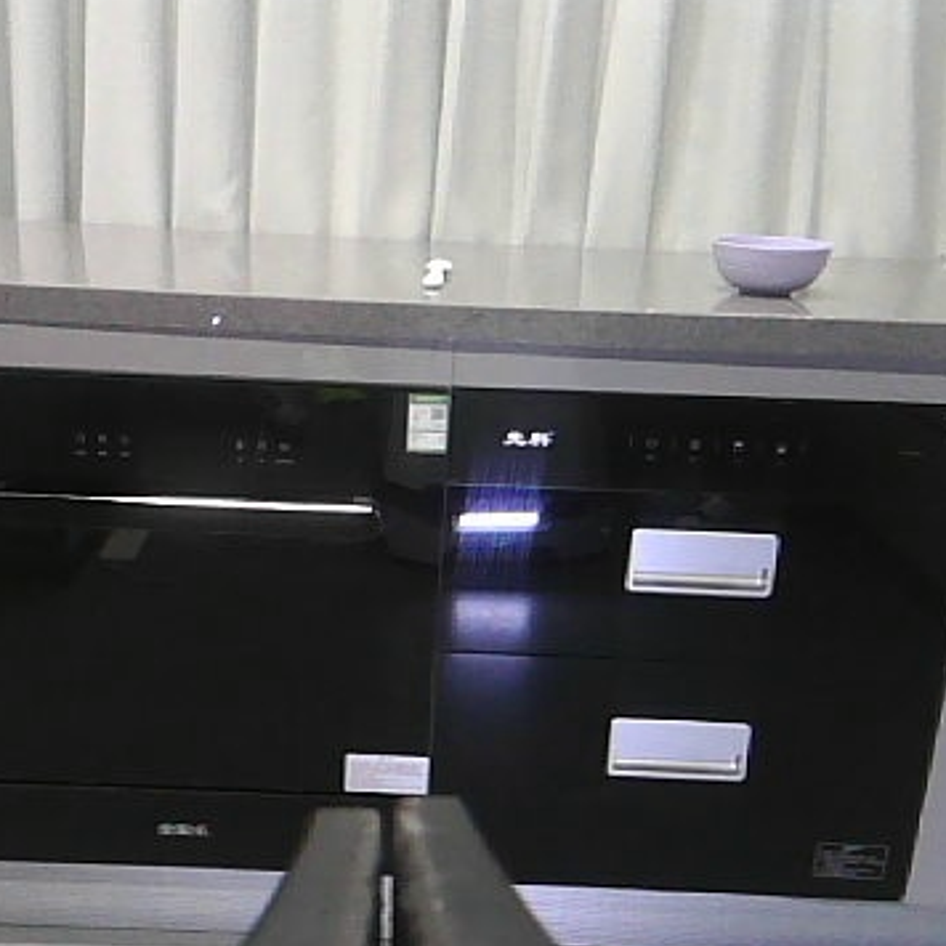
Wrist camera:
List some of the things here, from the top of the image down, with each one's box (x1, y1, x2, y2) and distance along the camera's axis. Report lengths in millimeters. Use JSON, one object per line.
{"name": "purple bowl", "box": [712, 234, 832, 295], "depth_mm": 1469}
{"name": "small white object", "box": [407, 393, 449, 454], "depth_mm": 1428}
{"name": "small white object", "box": [624, 529, 779, 598], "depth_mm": 1482}
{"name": "small white object", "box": [606, 717, 752, 784], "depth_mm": 1564}
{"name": "small white object", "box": [343, 752, 430, 797], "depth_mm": 1581}

